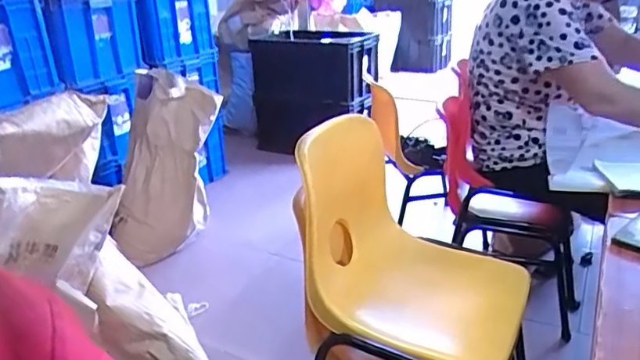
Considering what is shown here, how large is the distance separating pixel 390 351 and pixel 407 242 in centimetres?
27.6

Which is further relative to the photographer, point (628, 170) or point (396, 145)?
point (396, 145)

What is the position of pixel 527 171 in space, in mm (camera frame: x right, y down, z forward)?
(488, -21, 1251)

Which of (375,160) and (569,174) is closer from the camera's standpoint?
(569,174)

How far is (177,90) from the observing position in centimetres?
173.5

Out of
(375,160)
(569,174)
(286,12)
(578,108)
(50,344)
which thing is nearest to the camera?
(50,344)

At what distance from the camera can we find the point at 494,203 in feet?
4.685

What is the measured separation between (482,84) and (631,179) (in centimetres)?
41.8

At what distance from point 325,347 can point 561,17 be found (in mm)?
750

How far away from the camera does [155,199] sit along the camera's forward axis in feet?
6.138

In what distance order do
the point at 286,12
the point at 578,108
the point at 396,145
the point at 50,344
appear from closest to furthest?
the point at 50,344, the point at 578,108, the point at 396,145, the point at 286,12

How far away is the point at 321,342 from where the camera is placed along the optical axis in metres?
0.891

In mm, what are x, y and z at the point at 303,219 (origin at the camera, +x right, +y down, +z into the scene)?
(-28, 65, 881)

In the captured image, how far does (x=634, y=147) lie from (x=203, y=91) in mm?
1249

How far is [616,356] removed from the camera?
537mm

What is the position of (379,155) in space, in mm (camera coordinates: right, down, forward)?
(110, -45, 975)

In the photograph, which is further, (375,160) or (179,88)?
(179,88)

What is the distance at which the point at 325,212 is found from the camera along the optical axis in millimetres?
1023

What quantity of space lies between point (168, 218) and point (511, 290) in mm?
1262

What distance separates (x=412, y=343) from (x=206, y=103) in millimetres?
1212

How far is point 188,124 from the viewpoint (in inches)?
70.84

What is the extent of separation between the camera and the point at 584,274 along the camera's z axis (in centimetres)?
160.9

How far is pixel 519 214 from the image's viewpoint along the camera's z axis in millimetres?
1418
